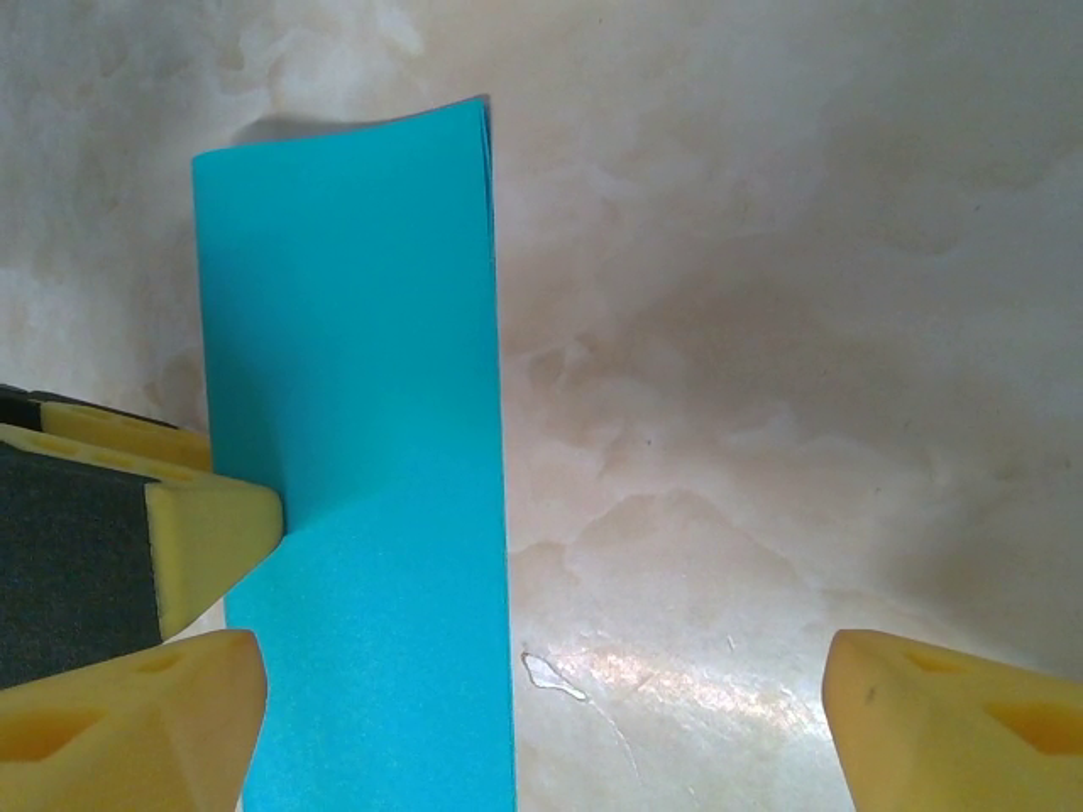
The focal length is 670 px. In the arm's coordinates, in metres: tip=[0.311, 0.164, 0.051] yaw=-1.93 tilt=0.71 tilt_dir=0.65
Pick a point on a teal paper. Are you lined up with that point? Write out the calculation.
Teal paper: at (347, 279)
Where the gripper would land if lowered vertically: (673, 581)
Offset right in the picture: about -0.086 m
Offset up in the picture: about 0.062 m
Picture right, in the arm's axes = (cos(yaw), sin(yaw)) = (cos(-1.93), sin(-1.93)) = (-0.352, -0.936)
Picture up, in the arm's axes = (-sin(yaw), cos(yaw)) = (0.936, -0.352)
Move = offset right * picture right + offset up * picture up = -0.086 * (-0.352, -0.936) + 0.062 * (0.936, -0.352) = (0.088, 0.059) m
New position = tip + move = (0.311, 0.164) + (0.088, 0.059) = (0.399, 0.223) m
Length of the move = sqrt(0.088^2 + 0.059^2) = 0.106 m
Lined up (within 0.02 m)? 0.106 >= 0.02, so no
